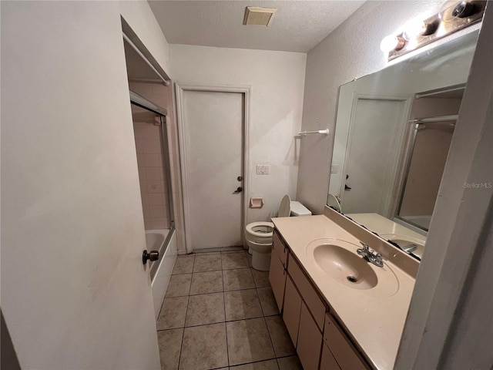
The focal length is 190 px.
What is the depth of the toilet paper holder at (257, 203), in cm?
231.1
